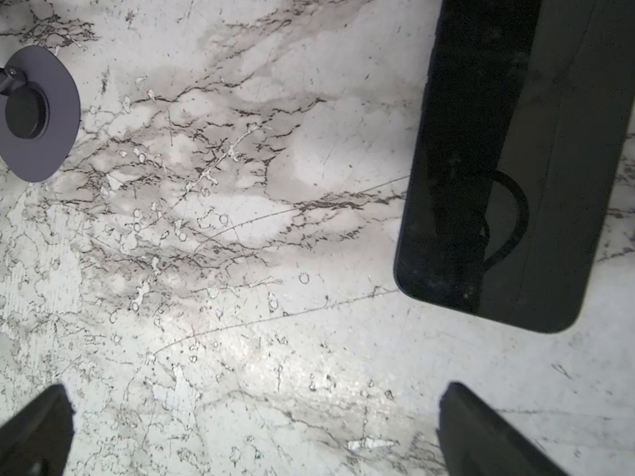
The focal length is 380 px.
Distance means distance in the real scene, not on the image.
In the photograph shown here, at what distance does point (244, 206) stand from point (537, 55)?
0.467 feet

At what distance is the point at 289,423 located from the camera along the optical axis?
214mm

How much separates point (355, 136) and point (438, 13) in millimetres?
61

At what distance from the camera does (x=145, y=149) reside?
0.681 feet

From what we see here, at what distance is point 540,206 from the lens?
168 millimetres

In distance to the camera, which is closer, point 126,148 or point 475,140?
point 475,140

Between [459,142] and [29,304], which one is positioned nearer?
[459,142]

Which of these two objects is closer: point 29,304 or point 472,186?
point 472,186

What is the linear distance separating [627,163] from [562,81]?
3.9cm

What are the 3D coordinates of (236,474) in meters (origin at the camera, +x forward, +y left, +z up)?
(0.226, 0.049, -0.126)

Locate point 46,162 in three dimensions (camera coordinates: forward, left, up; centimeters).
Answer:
(22.3, 18.4, 4.7)

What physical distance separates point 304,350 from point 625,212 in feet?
0.484

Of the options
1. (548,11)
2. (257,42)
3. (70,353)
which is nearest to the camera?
(548,11)

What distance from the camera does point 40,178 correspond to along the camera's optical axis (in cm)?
22.6

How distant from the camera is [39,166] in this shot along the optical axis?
22.4 cm

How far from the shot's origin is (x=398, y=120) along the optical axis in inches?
7.05

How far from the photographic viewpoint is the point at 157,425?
233 mm

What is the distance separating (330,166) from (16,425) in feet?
0.497

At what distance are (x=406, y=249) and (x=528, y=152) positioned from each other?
0.197ft

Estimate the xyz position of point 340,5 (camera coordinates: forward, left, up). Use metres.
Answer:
(0.176, -0.010, 0.106)

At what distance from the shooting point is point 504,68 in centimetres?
16.1

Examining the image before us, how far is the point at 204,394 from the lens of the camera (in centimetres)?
22.3

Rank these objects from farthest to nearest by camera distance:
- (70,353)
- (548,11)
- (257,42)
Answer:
(70,353) > (257,42) > (548,11)
